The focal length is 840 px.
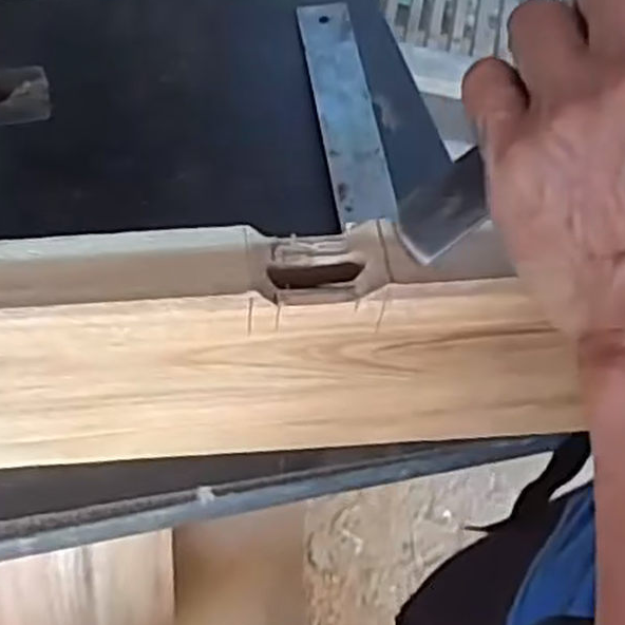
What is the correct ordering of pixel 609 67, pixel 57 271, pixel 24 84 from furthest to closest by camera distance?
pixel 24 84, pixel 57 271, pixel 609 67

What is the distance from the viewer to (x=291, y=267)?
0.329 metres

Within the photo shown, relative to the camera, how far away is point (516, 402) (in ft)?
1.365

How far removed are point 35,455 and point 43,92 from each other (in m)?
0.266

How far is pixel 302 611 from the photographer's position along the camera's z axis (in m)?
1.225

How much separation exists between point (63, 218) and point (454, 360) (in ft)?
0.847

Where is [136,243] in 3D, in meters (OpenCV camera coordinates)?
(-0.066, -0.026, 0.310)

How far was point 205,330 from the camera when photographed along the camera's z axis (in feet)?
1.062

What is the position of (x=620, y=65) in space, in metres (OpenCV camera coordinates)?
(0.086, -0.070, 0.248)

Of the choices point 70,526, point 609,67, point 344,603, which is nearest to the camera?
point 609,67

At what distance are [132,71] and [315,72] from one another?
12.7 centimetres

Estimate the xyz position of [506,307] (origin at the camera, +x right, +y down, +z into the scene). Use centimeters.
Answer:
(7.2, -0.3, 33.5)

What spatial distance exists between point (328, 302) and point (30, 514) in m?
0.195

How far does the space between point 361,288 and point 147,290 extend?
0.079 meters

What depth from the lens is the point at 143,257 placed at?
1.010ft

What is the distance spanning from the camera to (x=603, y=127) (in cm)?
25.0

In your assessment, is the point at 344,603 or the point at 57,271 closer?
the point at 57,271

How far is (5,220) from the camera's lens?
0.492m

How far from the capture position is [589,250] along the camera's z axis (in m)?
0.264

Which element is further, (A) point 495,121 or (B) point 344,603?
(B) point 344,603

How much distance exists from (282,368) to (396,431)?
98mm

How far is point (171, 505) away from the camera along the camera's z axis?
1.370ft

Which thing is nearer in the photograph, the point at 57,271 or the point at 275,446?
the point at 57,271
